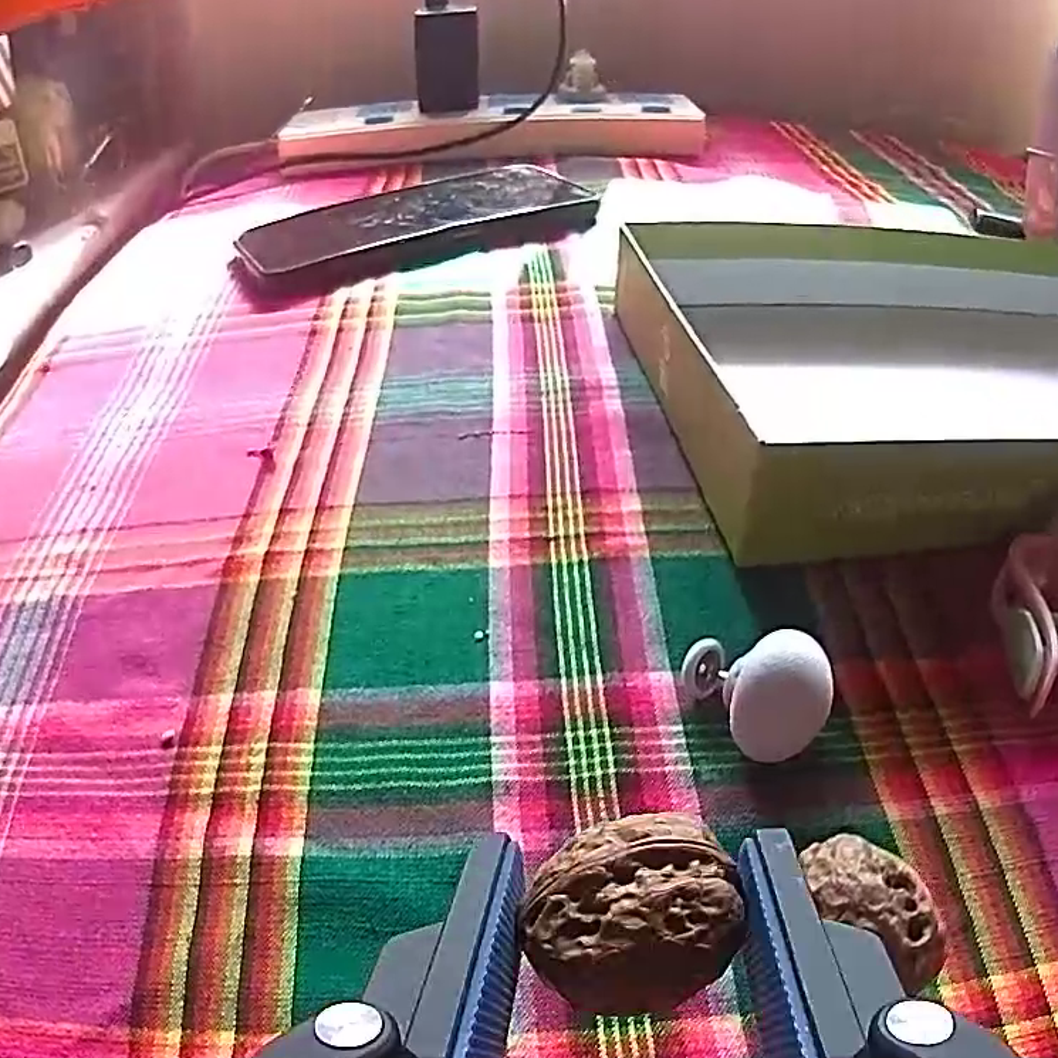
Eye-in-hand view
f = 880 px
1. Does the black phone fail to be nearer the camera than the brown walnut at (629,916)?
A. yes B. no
A
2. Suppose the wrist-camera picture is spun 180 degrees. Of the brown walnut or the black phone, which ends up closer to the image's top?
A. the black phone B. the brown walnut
B
